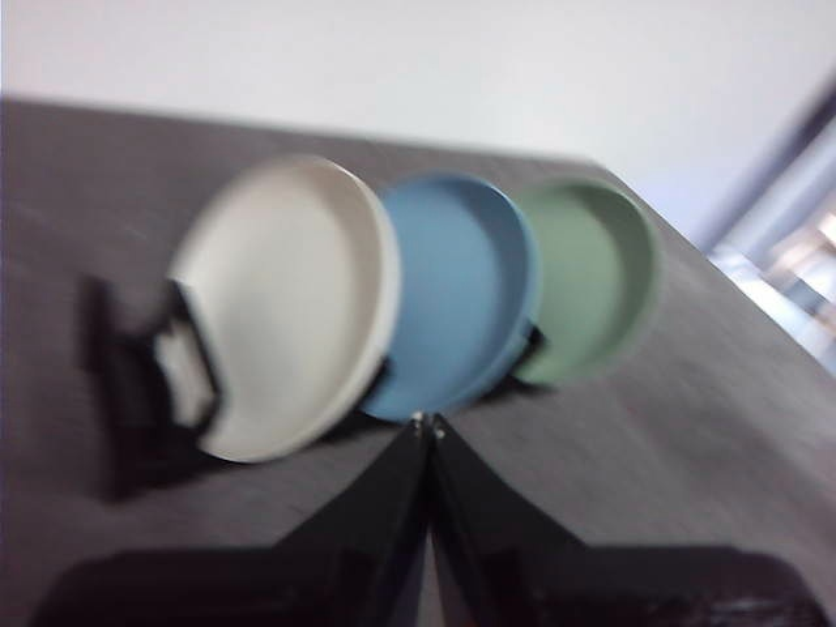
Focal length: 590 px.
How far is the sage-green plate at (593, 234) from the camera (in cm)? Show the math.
Real size ≈ 17.5 cm
Edges: (587, 179), (587, 375)
Apparent size = 375 - 179 = 196 px
Distance from the camera = focal length × real size / apparent size = 590 × 17.5 / 196 = 52.7 cm
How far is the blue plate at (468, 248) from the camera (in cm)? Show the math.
Real size ≈ 17.7 cm
Edges: (445, 411), (466, 177)
Apparent size = √((466 - 445)² + (411 - 177)²) = 235 px
Distance from the camera = focal length × real size / apparent size = 590 × 17.7 / 235 = 44.4 cm
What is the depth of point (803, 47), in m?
1.223
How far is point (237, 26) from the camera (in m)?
0.671
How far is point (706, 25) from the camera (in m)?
1.027
